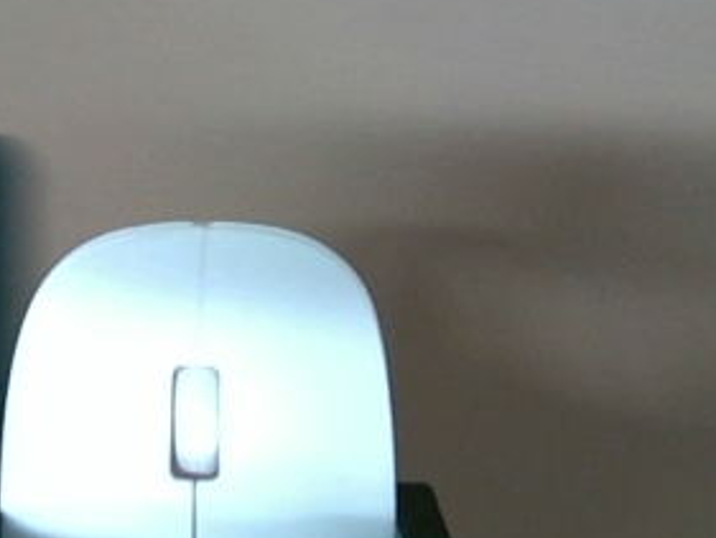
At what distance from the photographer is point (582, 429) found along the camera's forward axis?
0.847ft

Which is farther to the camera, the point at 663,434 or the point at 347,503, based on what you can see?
the point at 663,434

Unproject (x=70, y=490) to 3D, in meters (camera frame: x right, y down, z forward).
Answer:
(-0.040, 0.030, 0.136)

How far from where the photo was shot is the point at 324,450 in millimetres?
140

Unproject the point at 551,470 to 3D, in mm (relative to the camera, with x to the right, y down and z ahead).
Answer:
(48, 50, 262)

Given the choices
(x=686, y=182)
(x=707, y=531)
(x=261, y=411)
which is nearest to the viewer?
(x=261, y=411)

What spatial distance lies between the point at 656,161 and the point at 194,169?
11.4 cm

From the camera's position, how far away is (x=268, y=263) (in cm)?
14.6

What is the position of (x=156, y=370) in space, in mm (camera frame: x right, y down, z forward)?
(-28, 14, 139)

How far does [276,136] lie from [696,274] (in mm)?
107

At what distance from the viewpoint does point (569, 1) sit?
0.762 ft

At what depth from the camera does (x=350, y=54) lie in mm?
243

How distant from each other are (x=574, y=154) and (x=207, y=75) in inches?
3.69

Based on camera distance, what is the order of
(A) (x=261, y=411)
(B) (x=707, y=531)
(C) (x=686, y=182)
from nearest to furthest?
(A) (x=261, y=411), (C) (x=686, y=182), (B) (x=707, y=531)

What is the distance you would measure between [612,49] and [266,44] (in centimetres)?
8.4

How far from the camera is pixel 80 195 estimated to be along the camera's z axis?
0.867 ft

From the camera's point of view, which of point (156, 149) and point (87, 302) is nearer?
point (87, 302)

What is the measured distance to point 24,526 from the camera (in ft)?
0.448

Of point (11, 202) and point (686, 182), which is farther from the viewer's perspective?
point (11, 202)

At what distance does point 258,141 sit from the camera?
253 millimetres

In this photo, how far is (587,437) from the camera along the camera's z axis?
259 mm

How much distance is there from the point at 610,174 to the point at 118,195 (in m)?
0.126

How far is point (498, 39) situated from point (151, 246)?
12.3 centimetres
